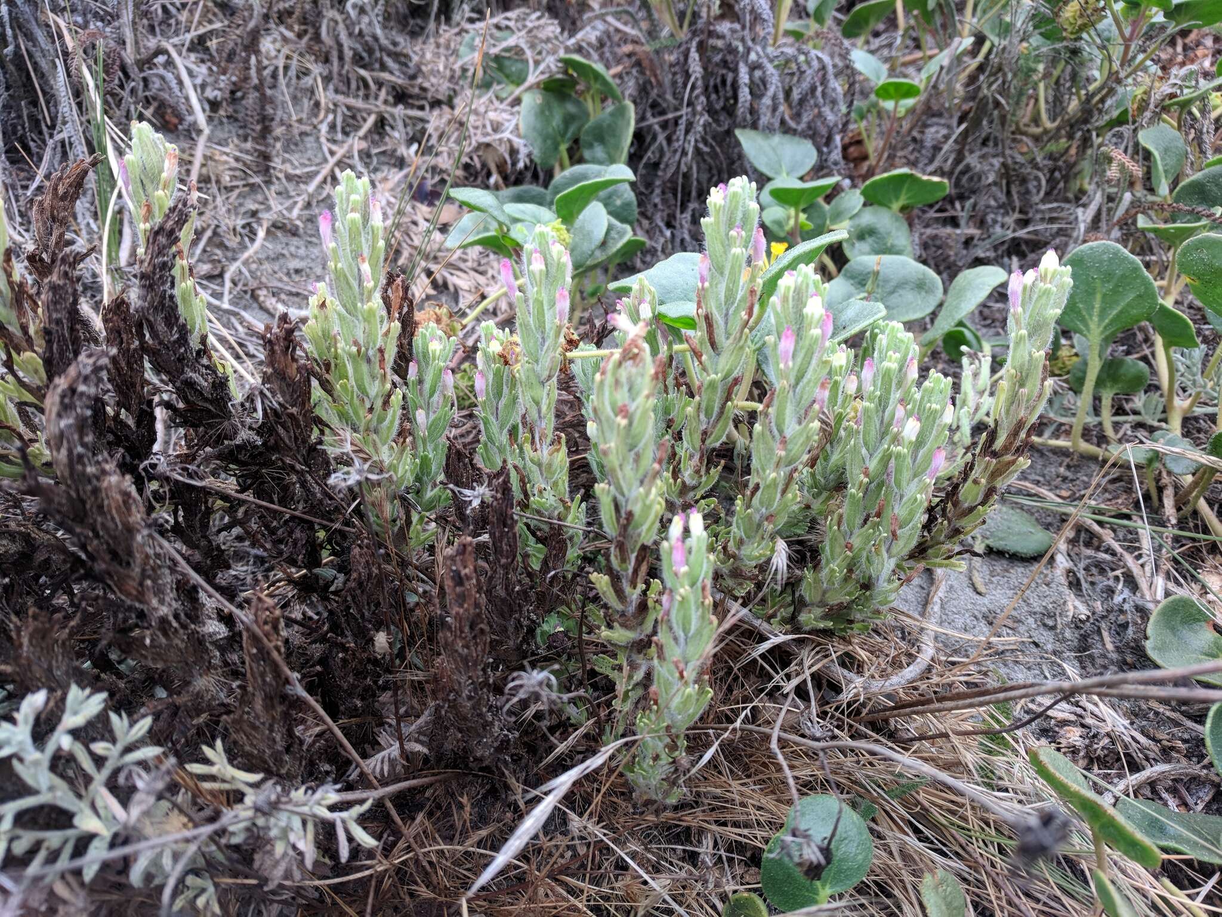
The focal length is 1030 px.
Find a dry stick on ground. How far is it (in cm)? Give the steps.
Location: (285, 674)
Edges: (156, 532), (404, 835)
Size in the image = √((404 - 156)² + (835 - 532)²) = 392 px
True size ≈ 13.0 cm
Distance = focal length · true size / size in the image = 1030 · 13.0 / 392 = 34.2 cm
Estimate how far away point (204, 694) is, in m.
0.36
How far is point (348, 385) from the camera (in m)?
0.41
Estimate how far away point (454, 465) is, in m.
0.43
